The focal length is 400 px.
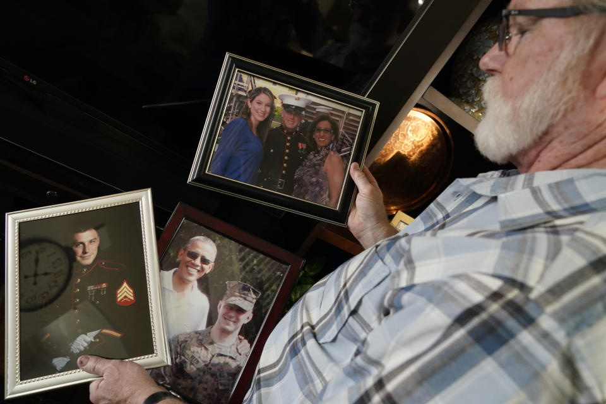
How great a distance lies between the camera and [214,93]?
108 cm

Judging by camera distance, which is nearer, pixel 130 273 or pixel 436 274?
pixel 436 274

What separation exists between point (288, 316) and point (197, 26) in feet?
2.48

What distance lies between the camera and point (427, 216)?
2.83 ft

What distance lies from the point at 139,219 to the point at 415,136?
3.20 ft

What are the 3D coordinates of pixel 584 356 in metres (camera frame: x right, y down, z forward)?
(0.33, 0.18, 0.46)

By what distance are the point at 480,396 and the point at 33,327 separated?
3.13 feet

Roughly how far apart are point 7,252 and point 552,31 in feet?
4.05

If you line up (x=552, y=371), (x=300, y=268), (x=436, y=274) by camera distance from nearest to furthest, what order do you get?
(x=552, y=371)
(x=436, y=274)
(x=300, y=268)

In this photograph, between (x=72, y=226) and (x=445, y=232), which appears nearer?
(x=445, y=232)

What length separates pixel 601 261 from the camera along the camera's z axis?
1.61ft

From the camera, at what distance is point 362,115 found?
3.53 ft

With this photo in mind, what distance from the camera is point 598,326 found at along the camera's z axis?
47cm

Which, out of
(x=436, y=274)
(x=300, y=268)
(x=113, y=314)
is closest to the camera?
(x=436, y=274)

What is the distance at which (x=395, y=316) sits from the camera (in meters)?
0.57

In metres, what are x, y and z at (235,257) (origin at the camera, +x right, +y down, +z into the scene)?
(-0.19, 0.16, 1.11)

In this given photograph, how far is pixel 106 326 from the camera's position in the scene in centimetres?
94

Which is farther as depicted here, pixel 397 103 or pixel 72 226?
pixel 397 103

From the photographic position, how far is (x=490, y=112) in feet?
2.62

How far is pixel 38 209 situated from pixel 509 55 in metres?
1.10

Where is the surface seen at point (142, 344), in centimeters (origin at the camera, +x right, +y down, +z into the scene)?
(-38, 34, 94)

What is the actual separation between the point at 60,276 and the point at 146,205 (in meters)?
0.26

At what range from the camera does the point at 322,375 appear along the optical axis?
75 centimetres
